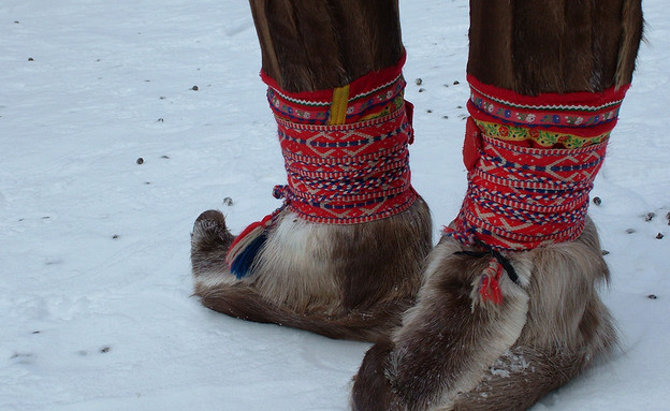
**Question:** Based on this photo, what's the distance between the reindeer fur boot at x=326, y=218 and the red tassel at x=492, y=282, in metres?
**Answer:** ~0.24 m

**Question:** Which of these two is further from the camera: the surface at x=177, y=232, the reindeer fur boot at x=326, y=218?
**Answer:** the surface at x=177, y=232

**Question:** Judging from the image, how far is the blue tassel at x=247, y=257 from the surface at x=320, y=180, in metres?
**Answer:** ~0.16 m

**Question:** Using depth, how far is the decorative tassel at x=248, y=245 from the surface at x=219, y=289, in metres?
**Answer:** ~0.07 m

